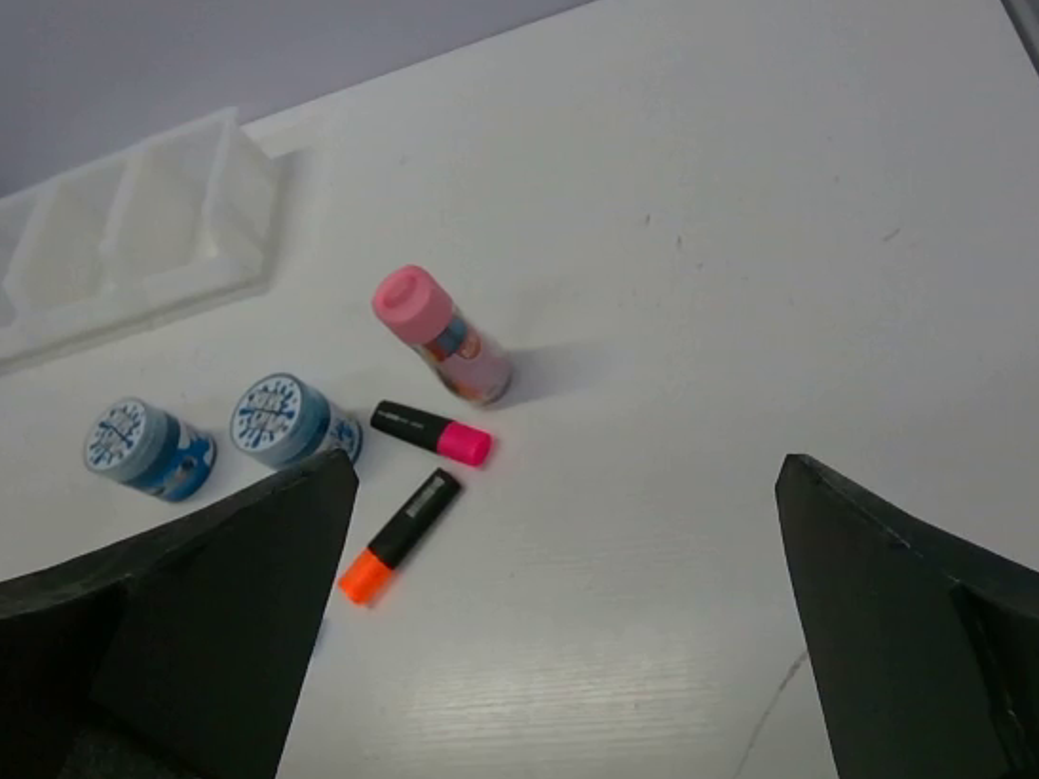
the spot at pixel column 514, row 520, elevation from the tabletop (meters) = 0.00
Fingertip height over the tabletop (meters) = 0.31
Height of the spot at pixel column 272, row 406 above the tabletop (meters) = 0.07
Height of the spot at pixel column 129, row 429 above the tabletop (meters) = 0.07
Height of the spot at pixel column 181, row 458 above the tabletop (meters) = 0.03
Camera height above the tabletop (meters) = 0.44
